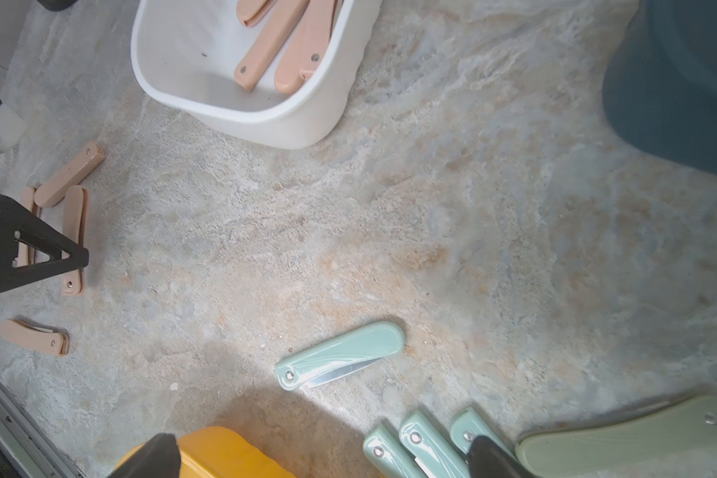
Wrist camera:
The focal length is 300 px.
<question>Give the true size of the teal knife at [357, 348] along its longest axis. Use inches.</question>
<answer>Roughly 3.9in at its longest.</answer>
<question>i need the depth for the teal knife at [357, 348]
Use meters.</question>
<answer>The teal knife at [357, 348] sits about 0.212m away.</answer>
